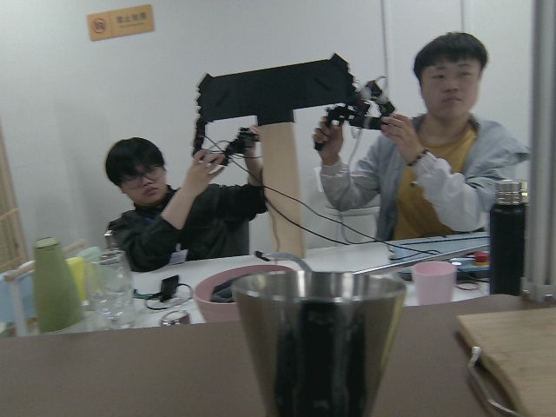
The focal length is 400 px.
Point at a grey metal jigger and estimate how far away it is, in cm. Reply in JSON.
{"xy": [319, 329], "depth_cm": 17.4}
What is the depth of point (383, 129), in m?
1.13
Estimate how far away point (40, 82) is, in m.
2.46
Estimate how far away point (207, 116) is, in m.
1.14
